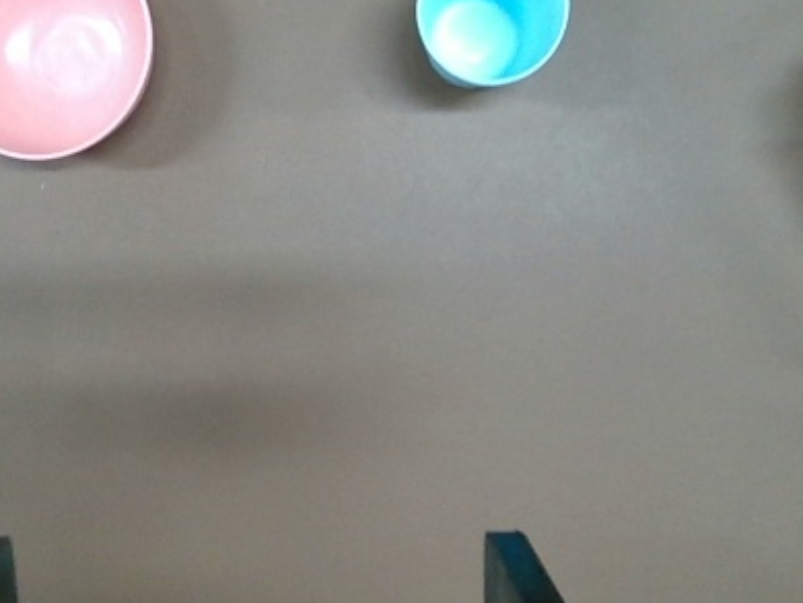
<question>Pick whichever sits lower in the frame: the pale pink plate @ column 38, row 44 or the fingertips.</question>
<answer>the fingertips</answer>
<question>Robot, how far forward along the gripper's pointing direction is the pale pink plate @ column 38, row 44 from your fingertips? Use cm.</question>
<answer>35.0</answer>
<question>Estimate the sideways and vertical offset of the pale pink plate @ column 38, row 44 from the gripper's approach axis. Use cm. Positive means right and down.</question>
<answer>[-15.2, -15.1]</answer>
